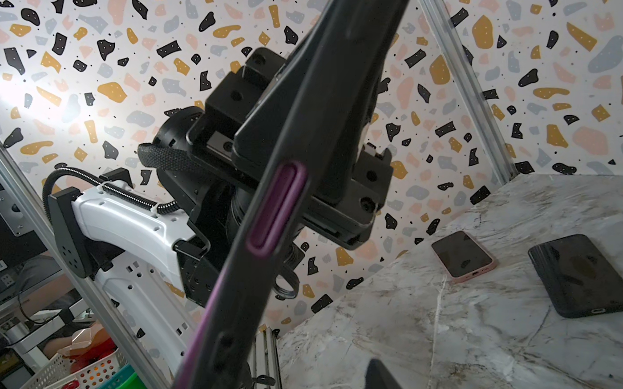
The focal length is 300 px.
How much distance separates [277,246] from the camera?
0.061 metres

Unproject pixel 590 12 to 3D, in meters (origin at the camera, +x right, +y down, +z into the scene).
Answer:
(0.447, -0.275, 0.532)

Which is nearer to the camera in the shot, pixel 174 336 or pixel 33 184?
pixel 174 336

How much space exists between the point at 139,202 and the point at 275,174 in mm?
317

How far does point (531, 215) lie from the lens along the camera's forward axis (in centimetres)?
61.2

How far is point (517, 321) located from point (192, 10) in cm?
84.6

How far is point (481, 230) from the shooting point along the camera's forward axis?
25.68 inches

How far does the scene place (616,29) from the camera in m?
0.515

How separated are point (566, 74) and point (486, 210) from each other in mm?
278

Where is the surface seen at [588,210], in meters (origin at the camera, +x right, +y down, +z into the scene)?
(0.464, 0.026, 0.545)

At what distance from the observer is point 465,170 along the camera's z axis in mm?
830

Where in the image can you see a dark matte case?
(232,301)

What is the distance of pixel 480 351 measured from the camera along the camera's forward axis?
1.334 ft

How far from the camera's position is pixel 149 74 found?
0.688 metres

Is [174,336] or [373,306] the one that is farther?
[373,306]

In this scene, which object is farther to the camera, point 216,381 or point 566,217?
point 566,217

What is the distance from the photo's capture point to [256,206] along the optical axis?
0.061m

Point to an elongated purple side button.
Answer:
[279, 206]

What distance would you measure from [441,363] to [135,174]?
27.79 inches
